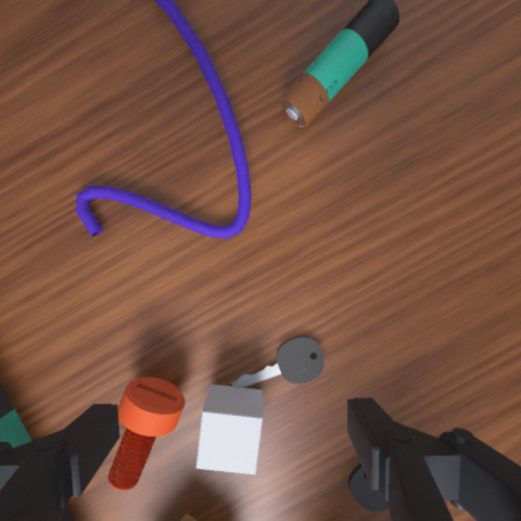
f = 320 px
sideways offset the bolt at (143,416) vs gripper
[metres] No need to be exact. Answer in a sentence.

The lateral move that lines the hand up with the bolt at (143,416) is 0.04 metres to the left.

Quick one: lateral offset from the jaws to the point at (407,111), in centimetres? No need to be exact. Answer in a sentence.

The lateral move that lines the hand up with the point at (407,111) is 9 centimetres to the right.

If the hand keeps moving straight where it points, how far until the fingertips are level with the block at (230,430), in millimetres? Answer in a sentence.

Moving straight along its axis, the tool tip reaches the level of the block at (230,430) after 43 millimetres.

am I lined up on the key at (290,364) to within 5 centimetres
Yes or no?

Yes

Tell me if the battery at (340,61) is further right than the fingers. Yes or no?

Yes

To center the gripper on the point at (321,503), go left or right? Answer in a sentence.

From the hand's current position, the point at (321,503) is to the right.

